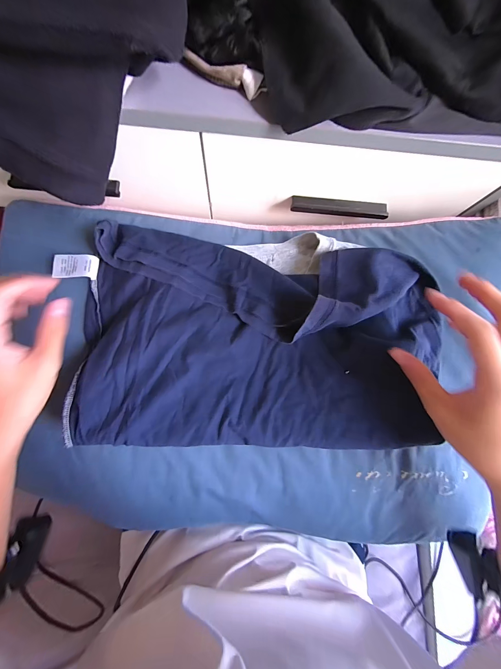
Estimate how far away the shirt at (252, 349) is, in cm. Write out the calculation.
Edges: (83, 327), (441, 332)
True size ≈ 43.4 cm
Apparent size = √((441 - 83)² + (332 - 327)²) = 358 px
Focal length ≈ 260 px
Depth = focal length · true size / apparent size = 260 · 43.4 / 358 = 31.5 cm
